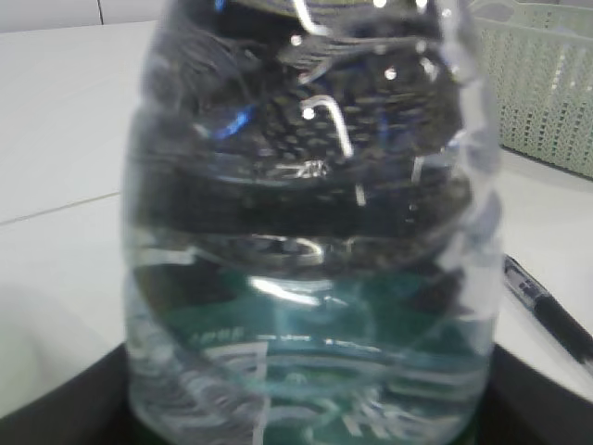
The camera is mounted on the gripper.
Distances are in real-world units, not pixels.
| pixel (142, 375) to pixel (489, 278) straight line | 19.5 centimeters. |
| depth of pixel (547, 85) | 31.9 centimeters. |
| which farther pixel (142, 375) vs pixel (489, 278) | Pixel (489, 278). |
